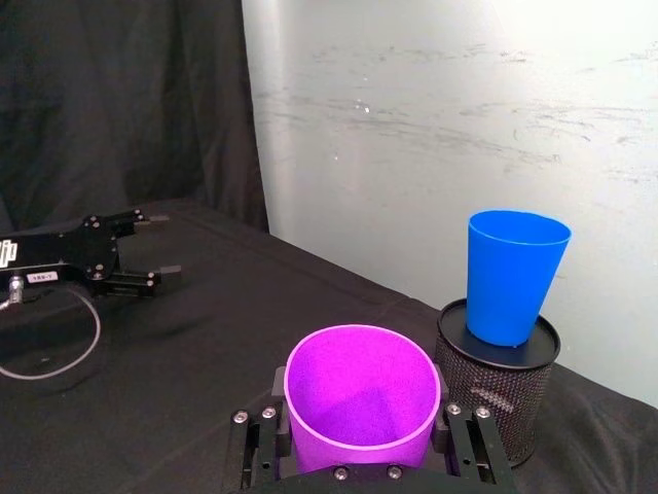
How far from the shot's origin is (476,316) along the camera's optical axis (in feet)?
0.93

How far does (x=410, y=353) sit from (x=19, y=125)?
0.82m

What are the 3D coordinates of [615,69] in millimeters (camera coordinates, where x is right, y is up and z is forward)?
(375, 232, 523)

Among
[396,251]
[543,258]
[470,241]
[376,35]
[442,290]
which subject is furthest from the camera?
[396,251]

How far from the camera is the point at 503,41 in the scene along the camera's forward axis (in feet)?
1.99

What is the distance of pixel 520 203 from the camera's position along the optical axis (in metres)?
0.66

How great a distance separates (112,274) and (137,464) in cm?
15.7

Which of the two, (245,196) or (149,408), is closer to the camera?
(149,408)

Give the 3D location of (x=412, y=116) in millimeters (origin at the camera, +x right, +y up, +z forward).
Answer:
(158, 243, 750)

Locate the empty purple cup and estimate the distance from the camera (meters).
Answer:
(360, 396), 0.165 meters

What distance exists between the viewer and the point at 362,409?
0.17m

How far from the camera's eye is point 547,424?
33.2 cm

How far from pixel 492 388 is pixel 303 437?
18.8 centimetres

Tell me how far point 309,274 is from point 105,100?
549mm

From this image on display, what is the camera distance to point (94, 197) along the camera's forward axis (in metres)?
0.81

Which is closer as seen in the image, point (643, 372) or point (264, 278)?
point (264, 278)

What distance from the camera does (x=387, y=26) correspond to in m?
0.73

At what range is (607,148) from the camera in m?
0.56
